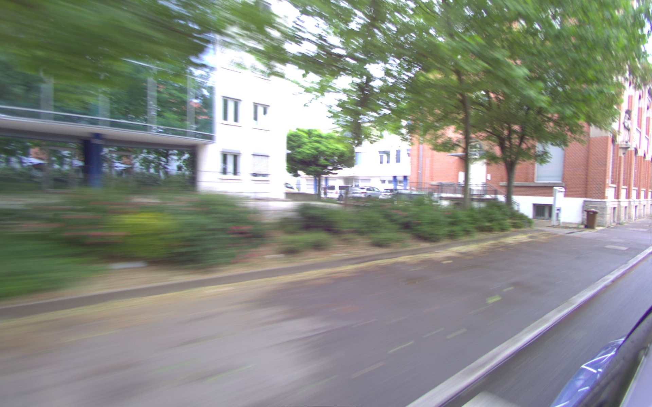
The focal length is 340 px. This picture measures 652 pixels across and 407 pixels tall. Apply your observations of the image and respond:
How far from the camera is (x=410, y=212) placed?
9232 millimetres

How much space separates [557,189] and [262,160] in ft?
55.4

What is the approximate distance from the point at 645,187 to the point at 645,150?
2644 mm

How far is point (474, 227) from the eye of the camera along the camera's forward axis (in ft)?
35.2

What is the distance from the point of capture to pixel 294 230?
25.5 feet

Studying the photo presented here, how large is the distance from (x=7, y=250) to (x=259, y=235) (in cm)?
356

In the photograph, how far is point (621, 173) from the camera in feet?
64.6

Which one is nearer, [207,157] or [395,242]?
[395,242]

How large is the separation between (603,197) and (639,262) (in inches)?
442

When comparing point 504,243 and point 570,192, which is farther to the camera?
point 570,192

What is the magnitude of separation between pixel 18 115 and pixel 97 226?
12.9 meters

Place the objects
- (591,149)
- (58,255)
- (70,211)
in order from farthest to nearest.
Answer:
(591,149)
(70,211)
(58,255)

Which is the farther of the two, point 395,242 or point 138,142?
point 138,142

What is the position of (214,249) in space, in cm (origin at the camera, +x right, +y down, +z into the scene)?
(-163, 74, 514)

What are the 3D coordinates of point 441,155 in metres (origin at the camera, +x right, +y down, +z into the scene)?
(8.75, -3.12, 24.70)

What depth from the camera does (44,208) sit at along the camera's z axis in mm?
4433

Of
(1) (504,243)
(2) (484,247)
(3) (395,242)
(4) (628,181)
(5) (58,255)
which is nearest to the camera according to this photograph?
(5) (58,255)

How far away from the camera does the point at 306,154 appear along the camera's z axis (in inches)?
979

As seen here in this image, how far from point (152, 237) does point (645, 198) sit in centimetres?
3336

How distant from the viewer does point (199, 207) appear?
584 cm

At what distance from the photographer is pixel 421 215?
31.7ft

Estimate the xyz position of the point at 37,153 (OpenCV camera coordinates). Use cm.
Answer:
(-1392, -220, 1652)

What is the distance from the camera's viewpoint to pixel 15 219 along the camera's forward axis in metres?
4.66
